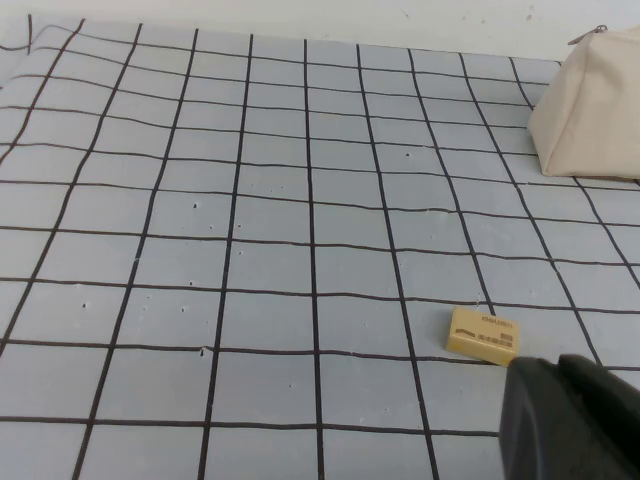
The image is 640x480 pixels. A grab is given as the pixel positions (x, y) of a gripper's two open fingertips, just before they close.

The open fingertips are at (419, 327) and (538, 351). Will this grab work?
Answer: Yes

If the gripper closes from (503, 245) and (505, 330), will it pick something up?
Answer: No

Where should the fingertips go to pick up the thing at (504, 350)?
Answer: [[476, 375], [481, 310]]

